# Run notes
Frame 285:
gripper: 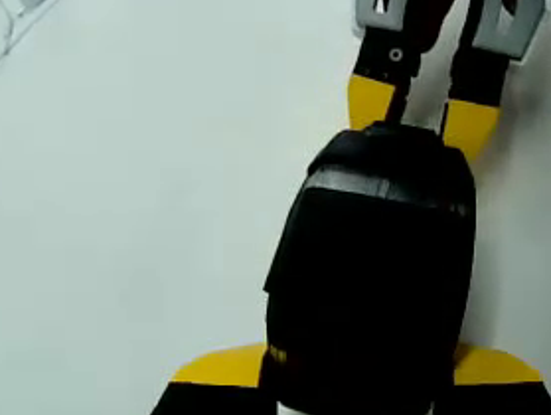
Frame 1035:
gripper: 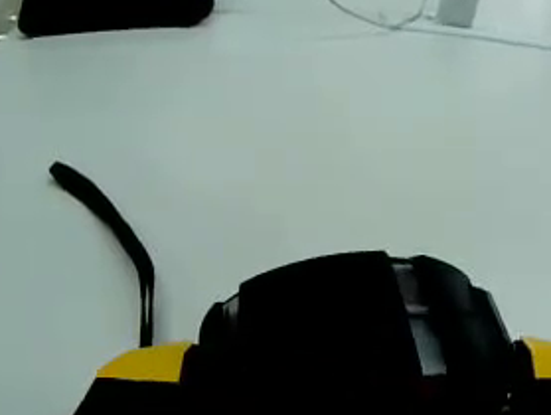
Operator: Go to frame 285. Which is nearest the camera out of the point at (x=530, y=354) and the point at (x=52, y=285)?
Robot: the point at (x=530, y=354)
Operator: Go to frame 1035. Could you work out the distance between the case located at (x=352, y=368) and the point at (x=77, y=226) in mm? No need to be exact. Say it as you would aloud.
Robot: one hundred ninety-two millimetres
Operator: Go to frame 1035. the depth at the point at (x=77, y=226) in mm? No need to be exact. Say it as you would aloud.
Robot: two hundred twenty millimetres
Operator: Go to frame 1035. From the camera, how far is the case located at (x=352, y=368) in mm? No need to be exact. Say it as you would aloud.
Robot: seventy-eight millimetres
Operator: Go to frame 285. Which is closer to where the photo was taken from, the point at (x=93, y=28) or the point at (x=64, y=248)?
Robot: the point at (x=64, y=248)
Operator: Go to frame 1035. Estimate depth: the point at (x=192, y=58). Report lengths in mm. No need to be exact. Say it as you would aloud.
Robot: three hundred fifty-eight millimetres
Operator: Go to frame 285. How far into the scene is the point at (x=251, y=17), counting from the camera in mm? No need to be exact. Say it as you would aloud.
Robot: two hundred seventy-nine millimetres
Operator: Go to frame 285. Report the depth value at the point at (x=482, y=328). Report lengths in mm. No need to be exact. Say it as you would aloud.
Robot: one hundred fifty-one millimetres
